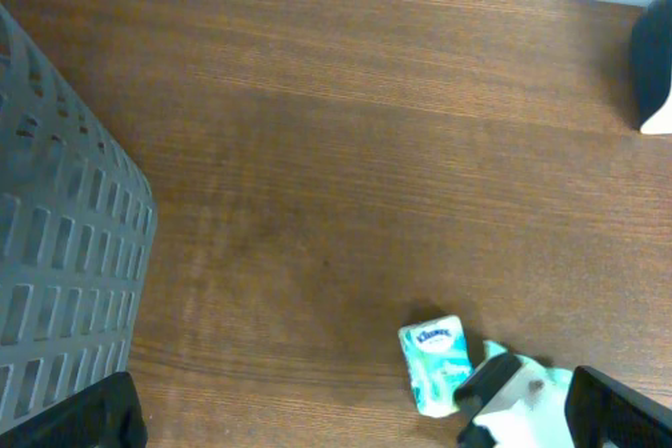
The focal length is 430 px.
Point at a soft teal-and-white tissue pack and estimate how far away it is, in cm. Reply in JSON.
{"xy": [432, 340], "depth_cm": 36.1}
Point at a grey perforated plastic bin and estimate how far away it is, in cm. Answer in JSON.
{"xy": [42, 208], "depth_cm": 21.3}
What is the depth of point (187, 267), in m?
0.394
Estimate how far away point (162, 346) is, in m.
0.381
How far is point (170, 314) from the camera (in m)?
0.386
